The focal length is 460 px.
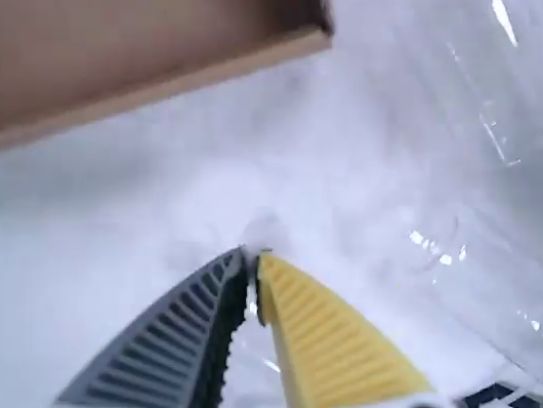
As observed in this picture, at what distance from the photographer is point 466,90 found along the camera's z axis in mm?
165

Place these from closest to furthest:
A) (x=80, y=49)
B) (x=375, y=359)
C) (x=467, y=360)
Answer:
(x=375, y=359) < (x=80, y=49) < (x=467, y=360)

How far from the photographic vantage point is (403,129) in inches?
6.81

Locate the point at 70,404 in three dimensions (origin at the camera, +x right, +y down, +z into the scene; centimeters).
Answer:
(-3.4, 3.4, 8.0)

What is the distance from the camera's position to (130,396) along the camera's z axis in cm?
8.3

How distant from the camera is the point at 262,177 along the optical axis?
18.5 centimetres

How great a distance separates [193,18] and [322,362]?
12.5 cm

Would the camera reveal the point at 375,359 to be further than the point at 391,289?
No

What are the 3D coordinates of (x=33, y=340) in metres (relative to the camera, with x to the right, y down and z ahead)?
(-0.115, 0.066, 0.229)

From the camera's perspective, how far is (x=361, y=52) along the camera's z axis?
0.162 meters

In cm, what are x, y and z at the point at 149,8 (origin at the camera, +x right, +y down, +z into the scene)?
(-4.3, -6.8, 16.2)

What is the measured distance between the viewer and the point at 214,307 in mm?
108

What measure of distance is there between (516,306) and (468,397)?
0.183 feet

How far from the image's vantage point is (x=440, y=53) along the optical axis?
0.526 feet

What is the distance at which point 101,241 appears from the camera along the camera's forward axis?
20.2 cm

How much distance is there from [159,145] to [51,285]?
88 mm

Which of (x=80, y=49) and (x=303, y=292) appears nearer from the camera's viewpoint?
(x=303, y=292)

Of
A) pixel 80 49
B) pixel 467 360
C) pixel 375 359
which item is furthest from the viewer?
pixel 467 360

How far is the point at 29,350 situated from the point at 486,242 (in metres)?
0.218

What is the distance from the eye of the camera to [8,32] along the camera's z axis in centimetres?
16.7

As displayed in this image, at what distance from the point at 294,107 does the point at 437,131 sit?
0.180 ft

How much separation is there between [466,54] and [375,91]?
0.033m
